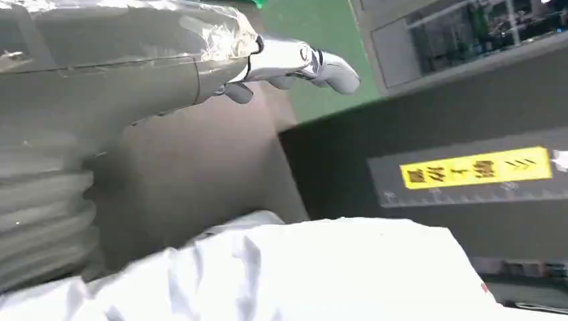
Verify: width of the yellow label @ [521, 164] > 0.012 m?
Yes

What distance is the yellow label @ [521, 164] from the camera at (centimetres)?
Its depth is about 19.2 cm.

